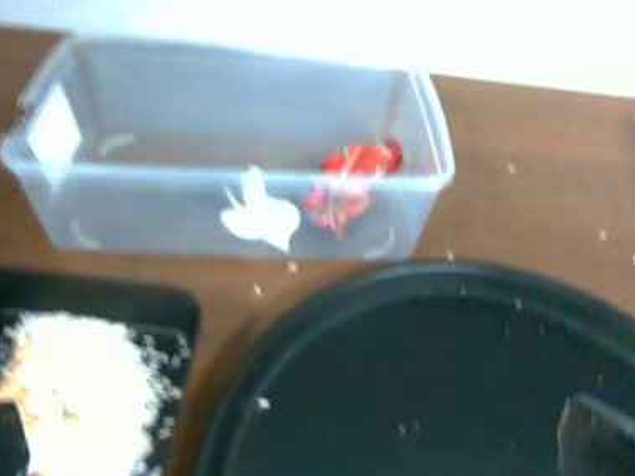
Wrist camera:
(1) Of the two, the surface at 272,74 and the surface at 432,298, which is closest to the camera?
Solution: the surface at 432,298
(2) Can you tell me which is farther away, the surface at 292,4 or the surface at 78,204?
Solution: the surface at 292,4
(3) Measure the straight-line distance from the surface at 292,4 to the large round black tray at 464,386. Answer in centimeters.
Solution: 46.3 cm
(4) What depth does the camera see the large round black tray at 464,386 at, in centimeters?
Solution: 37.5 cm
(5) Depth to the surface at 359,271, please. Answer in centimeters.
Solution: 44.1 cm
